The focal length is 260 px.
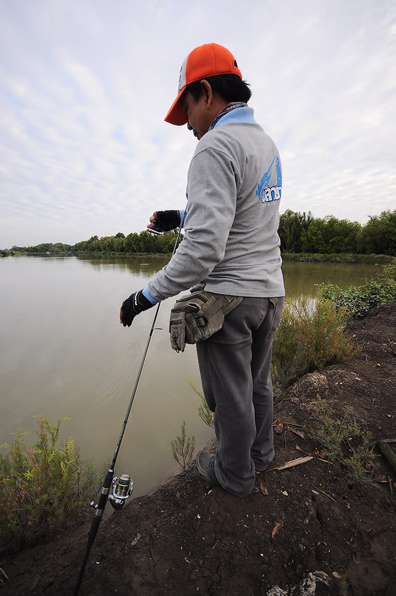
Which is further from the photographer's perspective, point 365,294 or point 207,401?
point 365,294

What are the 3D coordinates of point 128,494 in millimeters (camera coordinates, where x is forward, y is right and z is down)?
(1553, -417, 1171)

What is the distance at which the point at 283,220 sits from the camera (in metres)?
44.4

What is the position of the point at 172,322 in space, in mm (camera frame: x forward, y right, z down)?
(1270, -124, 118)

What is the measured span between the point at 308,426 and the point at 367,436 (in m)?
0.42

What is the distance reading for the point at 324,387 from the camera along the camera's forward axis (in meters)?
2.74

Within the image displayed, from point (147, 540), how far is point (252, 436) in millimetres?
825

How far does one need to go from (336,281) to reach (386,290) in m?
6.84

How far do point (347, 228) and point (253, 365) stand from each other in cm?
4386

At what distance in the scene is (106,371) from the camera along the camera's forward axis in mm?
4453

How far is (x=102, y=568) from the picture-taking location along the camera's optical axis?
4.29ft

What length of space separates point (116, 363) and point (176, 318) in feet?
12.9

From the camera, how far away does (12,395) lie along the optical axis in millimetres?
3703

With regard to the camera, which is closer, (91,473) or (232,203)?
(232,203)

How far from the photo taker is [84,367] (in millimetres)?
4598

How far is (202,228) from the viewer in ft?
3.67

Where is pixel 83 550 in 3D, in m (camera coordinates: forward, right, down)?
(1.44, -0.63, 1.39)

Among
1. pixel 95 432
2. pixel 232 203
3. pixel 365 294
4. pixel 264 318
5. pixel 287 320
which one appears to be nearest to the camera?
pixel 232 203

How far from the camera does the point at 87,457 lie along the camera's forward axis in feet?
8.46

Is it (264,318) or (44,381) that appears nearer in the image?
(264,318)

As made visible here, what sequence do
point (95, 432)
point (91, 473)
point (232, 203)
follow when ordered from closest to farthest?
point (232, 203), point (91, 473), point (95, 432)

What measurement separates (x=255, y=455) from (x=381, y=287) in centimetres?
690

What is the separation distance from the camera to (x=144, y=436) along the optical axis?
2895mm
